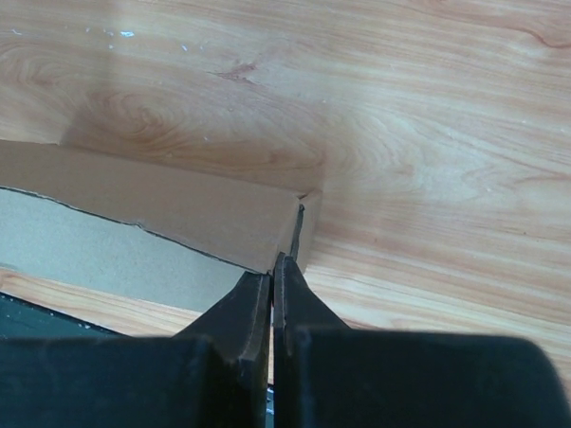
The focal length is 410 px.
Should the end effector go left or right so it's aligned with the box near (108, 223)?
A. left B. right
A
